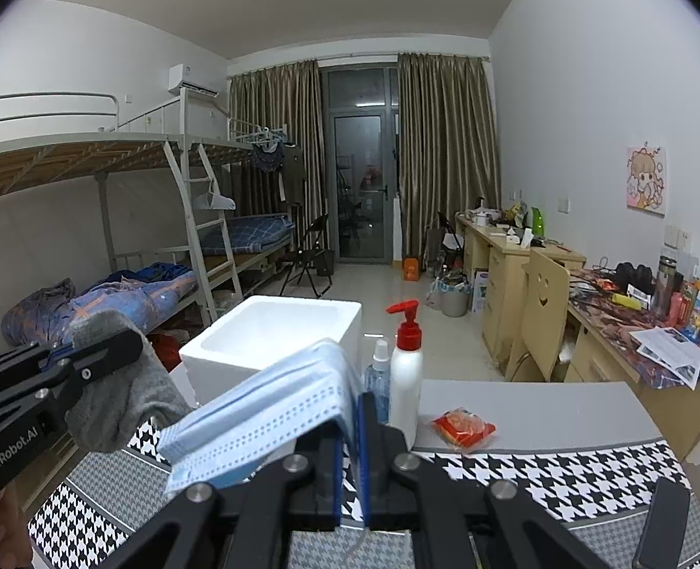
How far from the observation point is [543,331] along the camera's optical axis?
1.02 m

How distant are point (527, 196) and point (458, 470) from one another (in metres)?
2.85

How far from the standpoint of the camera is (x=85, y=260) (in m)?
1.81

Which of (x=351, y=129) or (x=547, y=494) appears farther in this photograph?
(x=351, y=129)

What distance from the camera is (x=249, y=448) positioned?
0.09 meters

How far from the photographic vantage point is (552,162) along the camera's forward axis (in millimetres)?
1896

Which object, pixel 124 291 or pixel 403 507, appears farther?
pixel 124 291

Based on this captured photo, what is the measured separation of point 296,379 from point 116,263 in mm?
2813

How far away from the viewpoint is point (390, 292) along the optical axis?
3.11 metres

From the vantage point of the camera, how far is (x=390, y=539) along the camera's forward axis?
24.0 centimetres

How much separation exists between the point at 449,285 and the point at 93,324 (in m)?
2.53

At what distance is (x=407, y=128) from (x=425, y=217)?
110.6cm

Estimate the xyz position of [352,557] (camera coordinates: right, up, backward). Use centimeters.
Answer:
(0.3, -26.4, -22.1)

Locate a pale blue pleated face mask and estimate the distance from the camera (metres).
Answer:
[267,427], 0.092 metres

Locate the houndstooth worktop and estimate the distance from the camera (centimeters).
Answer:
(528, 478), 28.9 centimeters

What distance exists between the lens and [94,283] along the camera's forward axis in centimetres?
189.8

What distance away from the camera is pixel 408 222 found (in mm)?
3655

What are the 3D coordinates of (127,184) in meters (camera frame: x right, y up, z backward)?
(-1.972, 0.961, -2.204)

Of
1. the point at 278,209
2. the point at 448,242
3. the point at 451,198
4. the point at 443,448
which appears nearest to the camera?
the point at 443,448
